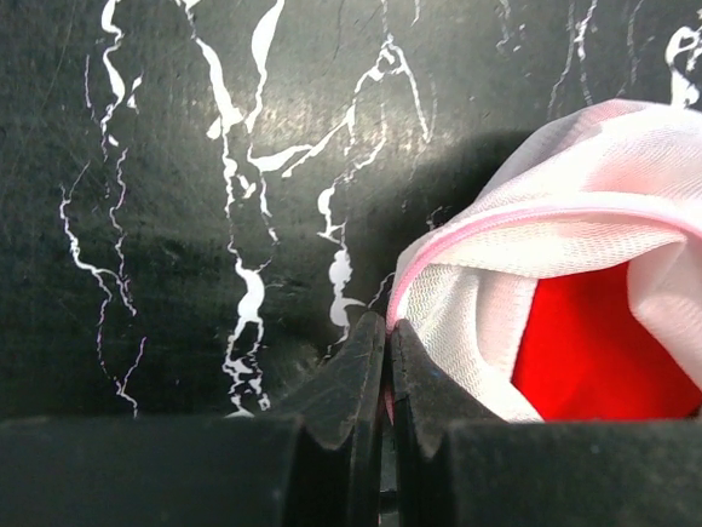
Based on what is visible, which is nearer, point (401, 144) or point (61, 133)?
point (61, 133)

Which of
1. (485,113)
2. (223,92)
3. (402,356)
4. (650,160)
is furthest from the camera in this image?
(485,113)

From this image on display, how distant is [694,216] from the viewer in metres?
0.166

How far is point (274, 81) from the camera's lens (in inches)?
7.32

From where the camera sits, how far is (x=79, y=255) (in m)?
0.175

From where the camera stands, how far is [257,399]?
0.196 meters

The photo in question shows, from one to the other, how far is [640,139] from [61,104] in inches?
7.16

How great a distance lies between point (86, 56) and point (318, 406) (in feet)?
0.475

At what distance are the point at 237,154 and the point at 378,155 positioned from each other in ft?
0.169

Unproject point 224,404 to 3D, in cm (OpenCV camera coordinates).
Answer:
(-4.5, 5.1, 19.3)

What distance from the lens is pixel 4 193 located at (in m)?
0.168

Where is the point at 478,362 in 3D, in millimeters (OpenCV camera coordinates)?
(37, 29, 150)

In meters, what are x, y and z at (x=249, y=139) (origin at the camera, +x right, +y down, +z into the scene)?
(-0.035, -0.043, 0.186)

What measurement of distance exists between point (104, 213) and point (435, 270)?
0.109 metres

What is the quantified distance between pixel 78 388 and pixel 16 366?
1.9 centimetres

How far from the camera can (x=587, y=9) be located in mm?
218

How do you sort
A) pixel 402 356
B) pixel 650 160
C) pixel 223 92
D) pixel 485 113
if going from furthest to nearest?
pixel 485 113 > pixel 223 92 > pixel 650 160 > pixel 402 356

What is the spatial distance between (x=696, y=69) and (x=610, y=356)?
0.152m

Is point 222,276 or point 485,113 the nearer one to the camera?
point 222,276

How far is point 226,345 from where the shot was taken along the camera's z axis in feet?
0.625

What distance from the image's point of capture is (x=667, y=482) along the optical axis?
0.030 meters

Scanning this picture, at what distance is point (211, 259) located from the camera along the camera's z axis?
0.611 ft

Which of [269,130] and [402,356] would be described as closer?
[402,356]
